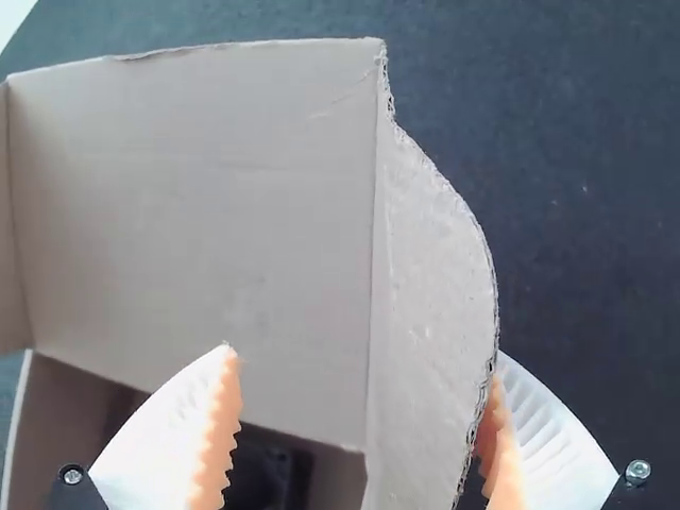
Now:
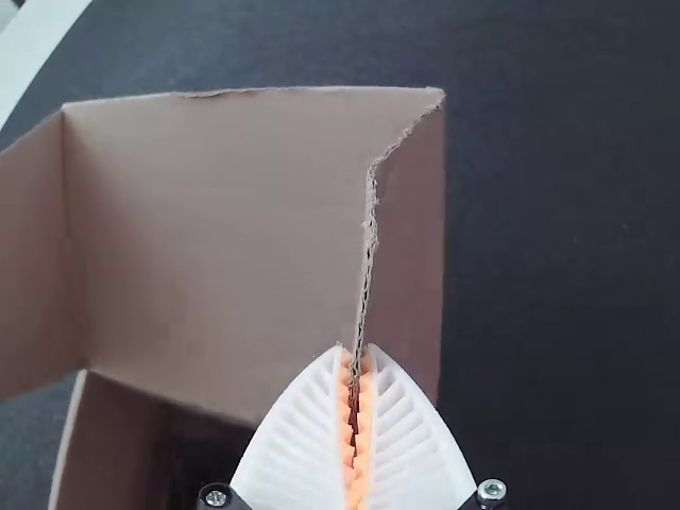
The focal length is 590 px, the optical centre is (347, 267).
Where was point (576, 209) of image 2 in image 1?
[546, 173]
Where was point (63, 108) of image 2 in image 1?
[8, 79]
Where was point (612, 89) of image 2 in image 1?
[587, 49]
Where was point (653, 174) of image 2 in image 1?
[631, 137]
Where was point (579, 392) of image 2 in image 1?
[549, 368]
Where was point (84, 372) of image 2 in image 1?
[30, 352]
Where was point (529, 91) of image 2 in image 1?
[498, 50]
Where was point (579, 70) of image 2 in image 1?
[552, 29]
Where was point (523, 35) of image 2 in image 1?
out of view
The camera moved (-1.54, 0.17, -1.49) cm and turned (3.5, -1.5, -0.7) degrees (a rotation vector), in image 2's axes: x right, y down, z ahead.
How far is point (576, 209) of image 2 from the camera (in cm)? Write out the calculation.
Same point in image 1: (546, 173)
Lens distortion: too large to triangulate
Estimated depth: about 31.7 cm
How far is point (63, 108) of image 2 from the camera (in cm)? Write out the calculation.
Same point in image 1: (8, 79)
Lens distortion: too large to triangulate
Estimated depth: about 21.7 cm
